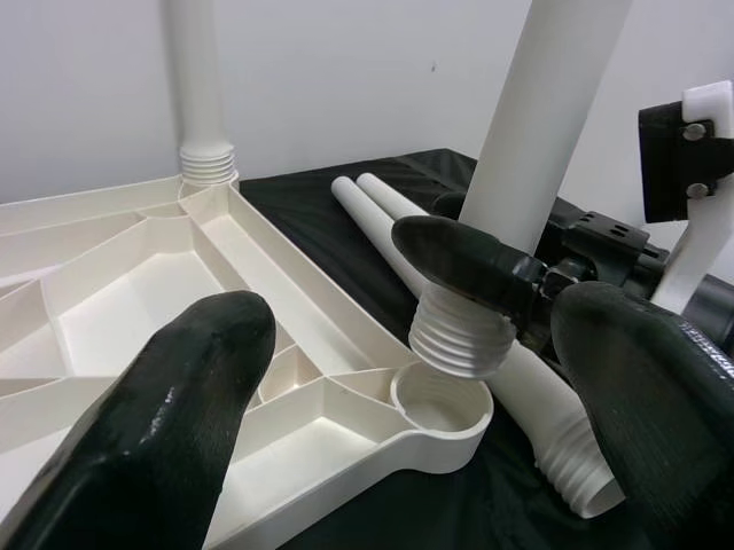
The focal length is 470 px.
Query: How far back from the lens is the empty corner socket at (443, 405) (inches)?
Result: about 10.9 in
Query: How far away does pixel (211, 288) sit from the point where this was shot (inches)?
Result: about 13.6 in
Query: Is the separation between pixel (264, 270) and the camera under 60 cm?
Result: yes
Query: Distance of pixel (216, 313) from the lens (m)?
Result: about 0.081 m
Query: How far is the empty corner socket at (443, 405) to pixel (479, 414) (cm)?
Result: about 2.6 cm
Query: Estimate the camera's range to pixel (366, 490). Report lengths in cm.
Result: about 23.8 cm
